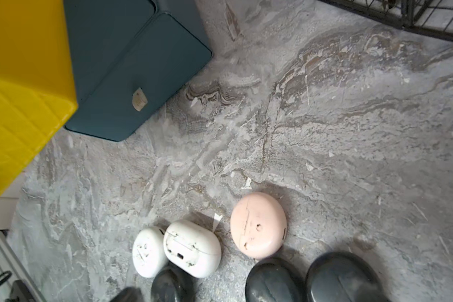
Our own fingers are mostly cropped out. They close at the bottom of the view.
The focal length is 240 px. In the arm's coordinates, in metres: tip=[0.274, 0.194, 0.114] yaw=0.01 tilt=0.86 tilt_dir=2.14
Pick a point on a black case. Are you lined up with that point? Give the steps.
Black case: at (335, 293)
Going straight down, the gripper lands at: (319, 268)
Gap right in the image ≈ 0.011 m
Gap up in the image ≈ -0.014 m
Image right, in the arm's axes = (cos(yaw), sin(yaw)) = (cos(0.01), sin(0.01)) = (1.000, 0.010)
Image up, in the arm's axes = (-sin(yaw), cos(yaw)) = (-0.010, 1.000)
Move = gap right × image right + gap up × image up = 0.011 × (1.000, 0.010) + (-0.014) × (-0.010, 1.000) = (0.011, -0.014) m
Goal = tip + move = (0.274, 0.194) + (0.011, -0.014) = (0.285, 0.180) m
Length of the move = √(0.011² + (-0.014)²) = 0.018 m
Lined up (within 0.02 m)? 0.018 < 0.02, so yes
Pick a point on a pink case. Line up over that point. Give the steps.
Pink case: at (257, 225)
Going straight down, the gripper lands at: (319, 268)
Gap right in the image ≈ -0.047 m
Gap up in the image ≈ 0.025 m
Image right, in the arm's axes = (cos(yaw), sin(yaw)) = (cos(0.01), sin(0.01)) = (1.000, 0.010)
Image up, in the arm's axes = (-sin(yaw), cos(yaw)) = (-0.010, 1.000)
Move = gap right × image right + gap up × image up = -0.047 × (1.000, 0.010) + 0.025 × (-0.010, 1.000) = (-0.047, 0.025) m
Goal = tip + move = (0.274, 0.194) + (-0.047, 0.025) = (0.227, 0.219) m
Length of the move = √((-0.047)² + 0.025²) = 0.053 m
Lined up already (within 0.02 m)? 0.053 ≥ 0.02, so no
